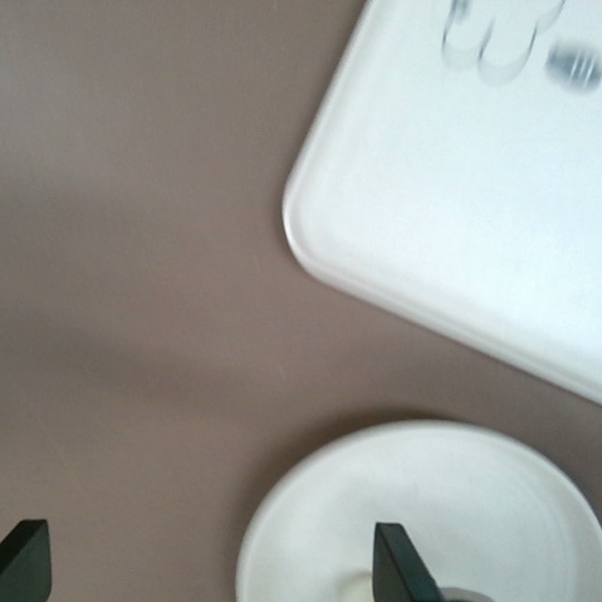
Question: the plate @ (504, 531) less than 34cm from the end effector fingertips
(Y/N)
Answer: Y

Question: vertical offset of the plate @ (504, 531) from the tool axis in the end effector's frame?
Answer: down by 5.3cm

